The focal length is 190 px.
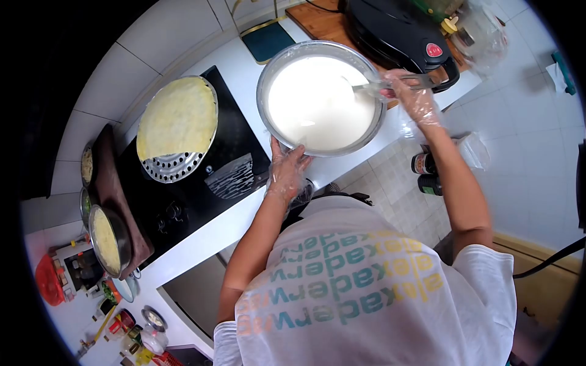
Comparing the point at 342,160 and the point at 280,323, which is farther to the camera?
the point at 342,160

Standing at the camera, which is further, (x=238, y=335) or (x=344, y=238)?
(x=344, y=238)

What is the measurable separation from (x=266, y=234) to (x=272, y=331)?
178mm

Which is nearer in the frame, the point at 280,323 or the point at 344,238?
the point at 280,323

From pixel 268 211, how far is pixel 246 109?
0.323m

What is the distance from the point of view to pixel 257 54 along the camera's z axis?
1.531 feet

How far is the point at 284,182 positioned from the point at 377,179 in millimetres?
1094

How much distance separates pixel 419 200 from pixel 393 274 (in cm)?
152.8

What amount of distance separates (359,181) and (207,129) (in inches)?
43.26

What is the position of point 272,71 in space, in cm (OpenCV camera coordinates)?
(-7.9, -26.6, 36.7)

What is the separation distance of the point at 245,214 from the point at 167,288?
576 mm

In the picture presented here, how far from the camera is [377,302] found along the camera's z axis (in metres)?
0.147

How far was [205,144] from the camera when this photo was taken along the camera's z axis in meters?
0.378

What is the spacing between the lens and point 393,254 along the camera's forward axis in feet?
0.590

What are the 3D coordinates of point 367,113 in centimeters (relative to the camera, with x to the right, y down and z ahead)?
(14.7, -17.8, 41.9)

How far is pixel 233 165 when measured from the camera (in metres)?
0.477

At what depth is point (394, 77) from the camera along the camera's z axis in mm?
250

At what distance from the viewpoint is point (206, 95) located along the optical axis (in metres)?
0.370

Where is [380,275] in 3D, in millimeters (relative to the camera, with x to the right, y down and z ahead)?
(73, 89, 161)

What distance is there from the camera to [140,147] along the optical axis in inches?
14.82

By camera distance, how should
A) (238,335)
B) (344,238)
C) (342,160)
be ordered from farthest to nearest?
(342,160)
(344,238)
(238,335)

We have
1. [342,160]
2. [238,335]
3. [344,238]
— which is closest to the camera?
[238,335]

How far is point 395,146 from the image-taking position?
1303 mm
